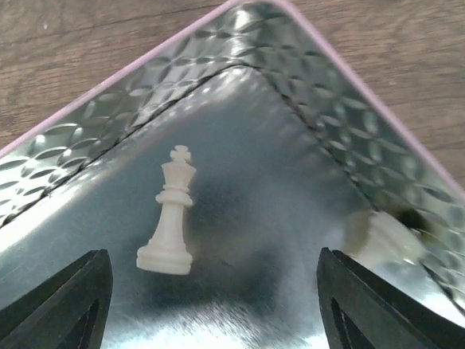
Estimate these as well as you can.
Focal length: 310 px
Please say whether the white king @ (165, 255) lies to the right of the robot's hand.

no

Measure the sideways offset of the pink-rimmed metal tray @ (294, 143) from the jaws.

right: 33 millimeters

In the wrist camera image, does the gripper need to move up or down to point straight at the pink-rimmed metal tray @ (294, 143)?

up

What advance is still needed to bring the fingertips level with the pink-rimmed metal tray @ (294, 143)?

48 millimeters

In the approach direction, what's the distance between the fingertips and the white king @ (165, 255)?

8 millimeters

